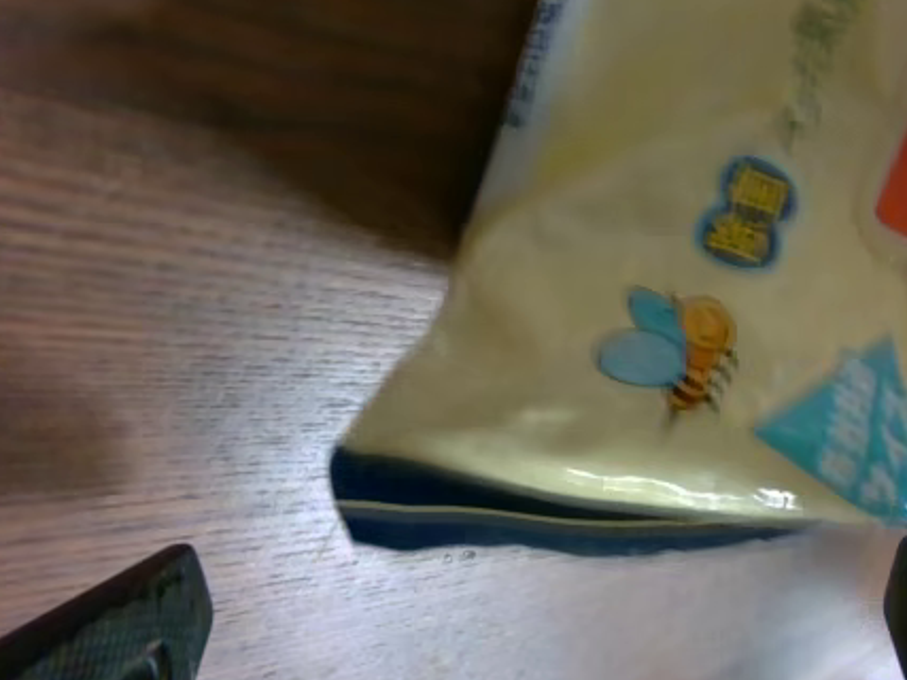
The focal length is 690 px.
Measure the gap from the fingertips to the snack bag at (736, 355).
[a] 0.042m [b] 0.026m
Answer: [a]
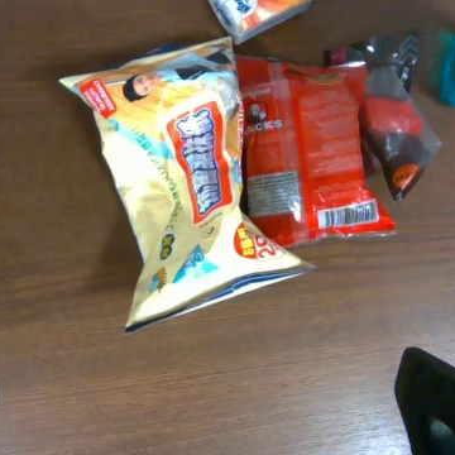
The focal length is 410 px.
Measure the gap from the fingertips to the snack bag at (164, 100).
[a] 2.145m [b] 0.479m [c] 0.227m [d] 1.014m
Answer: [c]
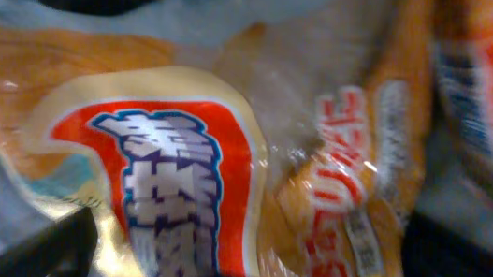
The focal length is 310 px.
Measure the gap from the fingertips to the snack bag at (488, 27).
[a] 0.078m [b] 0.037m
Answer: [a]
